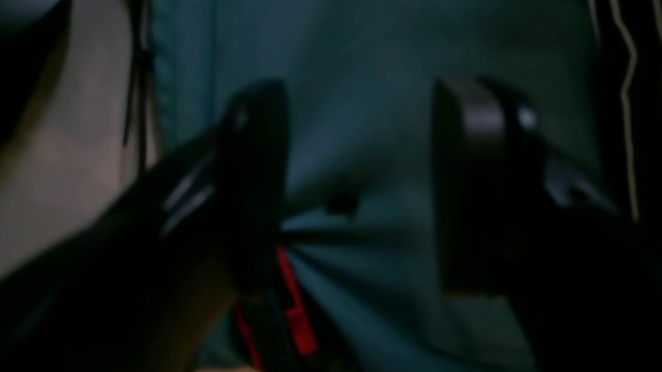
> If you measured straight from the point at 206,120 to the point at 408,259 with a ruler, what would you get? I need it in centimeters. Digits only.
11.2
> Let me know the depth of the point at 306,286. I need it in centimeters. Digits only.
23.2
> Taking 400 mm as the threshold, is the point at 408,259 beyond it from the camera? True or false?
false
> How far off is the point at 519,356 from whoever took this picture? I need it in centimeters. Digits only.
23.6
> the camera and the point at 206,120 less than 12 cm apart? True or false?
false
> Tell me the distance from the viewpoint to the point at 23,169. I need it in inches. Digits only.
9.3
